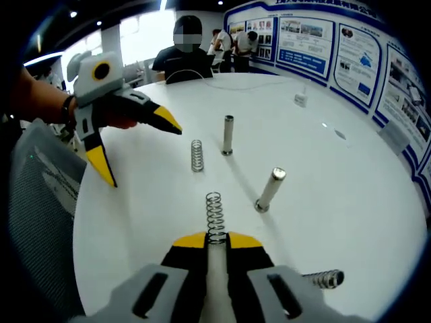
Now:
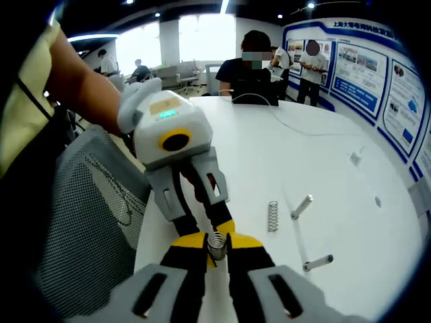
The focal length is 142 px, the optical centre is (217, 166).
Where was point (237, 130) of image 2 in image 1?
[167, 101]
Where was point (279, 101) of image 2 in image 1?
[214, 74]
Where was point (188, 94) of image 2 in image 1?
hidden
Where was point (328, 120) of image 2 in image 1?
[269, 80]
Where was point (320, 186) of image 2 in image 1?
[258, 124]
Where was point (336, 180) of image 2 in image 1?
[279, 118]
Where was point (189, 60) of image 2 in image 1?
[132, 62]
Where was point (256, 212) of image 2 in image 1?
[182, 158]
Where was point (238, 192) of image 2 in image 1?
[162, 145]
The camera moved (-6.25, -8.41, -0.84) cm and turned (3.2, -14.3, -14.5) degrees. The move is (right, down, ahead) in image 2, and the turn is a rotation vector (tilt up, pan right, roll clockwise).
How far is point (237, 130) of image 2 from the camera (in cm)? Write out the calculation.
In image 1: (167, 101)
Lens distortion: too large to triangulate
Depth by eye ≈ 41.7 cm
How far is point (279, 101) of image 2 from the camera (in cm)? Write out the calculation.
In image 1: (214, 74)
Lens distortion: too large to triangulate
Depth by eye ≈ 66.5 cm
